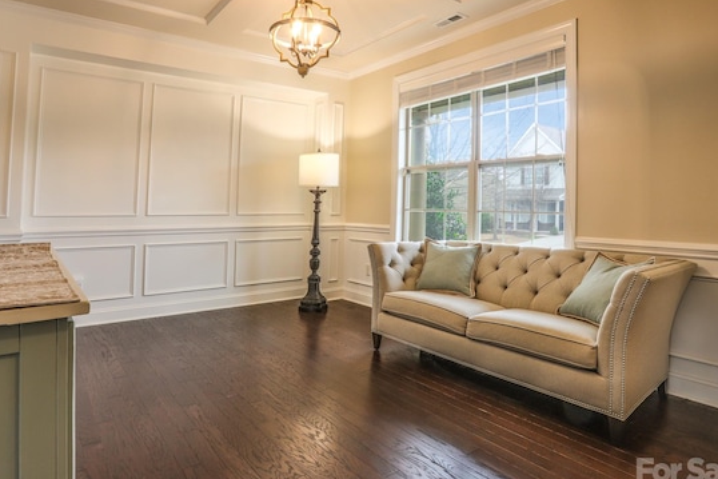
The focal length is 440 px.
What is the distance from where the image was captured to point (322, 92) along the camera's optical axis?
5.01m

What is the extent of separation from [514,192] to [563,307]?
1.28 metres

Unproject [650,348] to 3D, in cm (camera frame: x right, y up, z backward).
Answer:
(146, -55, -224)

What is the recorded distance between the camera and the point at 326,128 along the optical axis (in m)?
5.08

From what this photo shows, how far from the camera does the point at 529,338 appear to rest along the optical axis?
2.30m

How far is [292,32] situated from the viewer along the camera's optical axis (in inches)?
104

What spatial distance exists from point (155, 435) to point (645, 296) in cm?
233

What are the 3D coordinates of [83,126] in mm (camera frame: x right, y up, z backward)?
(-2391, 981, -3793)

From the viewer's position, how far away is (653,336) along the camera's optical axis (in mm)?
2246

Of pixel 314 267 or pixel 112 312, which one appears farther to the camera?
pixel 314 267

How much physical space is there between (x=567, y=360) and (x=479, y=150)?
2140mm

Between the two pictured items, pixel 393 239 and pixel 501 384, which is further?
pixel 393 239

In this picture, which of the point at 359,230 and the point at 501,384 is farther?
the point at 359,230

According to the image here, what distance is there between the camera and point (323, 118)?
509 centimetres

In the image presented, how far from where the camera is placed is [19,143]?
3.48 m

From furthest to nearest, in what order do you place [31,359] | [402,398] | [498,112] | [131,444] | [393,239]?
1. [393,239]
2. [498,112]
3. [402,398]
4. [131,444]
5. [31,359]

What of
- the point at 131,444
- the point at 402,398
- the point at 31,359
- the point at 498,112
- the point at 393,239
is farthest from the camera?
the point at 393,239

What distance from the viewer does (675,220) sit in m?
2.65

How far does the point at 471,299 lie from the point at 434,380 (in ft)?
2.07

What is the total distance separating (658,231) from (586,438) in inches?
54.2

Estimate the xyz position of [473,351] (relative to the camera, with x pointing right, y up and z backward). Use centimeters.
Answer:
(67, -66, -259)

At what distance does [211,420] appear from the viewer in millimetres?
2140

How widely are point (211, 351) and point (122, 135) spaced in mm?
2209
